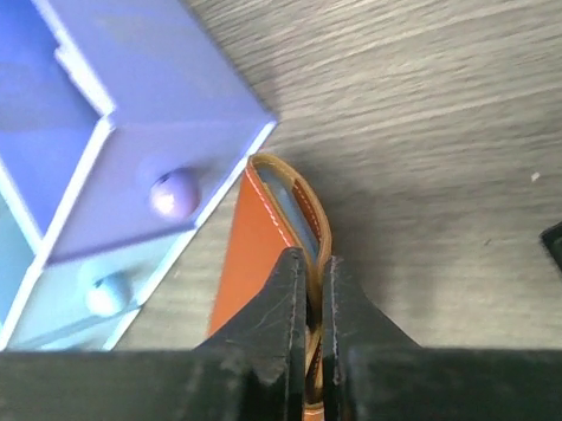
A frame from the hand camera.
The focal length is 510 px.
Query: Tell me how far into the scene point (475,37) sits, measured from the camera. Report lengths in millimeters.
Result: It's roughly 150 millimeters from the lens.
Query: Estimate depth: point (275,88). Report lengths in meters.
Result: The depth is 0.206 meters.
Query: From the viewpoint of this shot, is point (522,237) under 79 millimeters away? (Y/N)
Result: N.
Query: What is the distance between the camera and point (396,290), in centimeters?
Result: Its depth is about 18.4 centimeters.
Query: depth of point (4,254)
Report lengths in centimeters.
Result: Looks like 27.0 centimeters.
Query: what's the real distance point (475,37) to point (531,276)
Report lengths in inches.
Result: approx 3.0 inches
